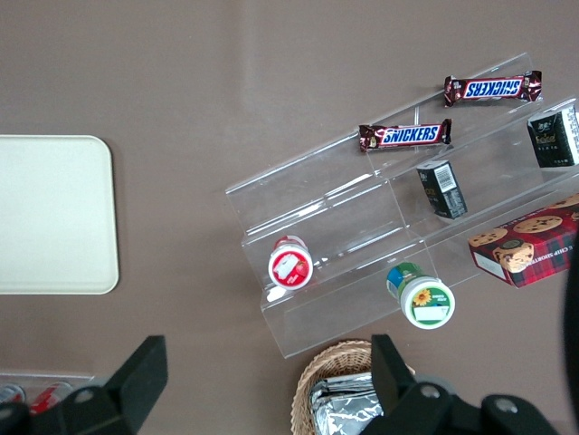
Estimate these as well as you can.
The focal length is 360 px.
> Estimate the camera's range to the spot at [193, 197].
Close to 58.2 centimeters.
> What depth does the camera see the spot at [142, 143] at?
I'd estimate 57.2 centimeters.
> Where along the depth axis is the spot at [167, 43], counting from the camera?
I'd say 55.1 centimeters.
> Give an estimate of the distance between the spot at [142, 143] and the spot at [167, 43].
Approximately 15.7 centimeters.
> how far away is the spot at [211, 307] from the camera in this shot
The depth is 60.8 centimeters.
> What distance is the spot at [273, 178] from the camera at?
Approximately 57.5 centimeters.
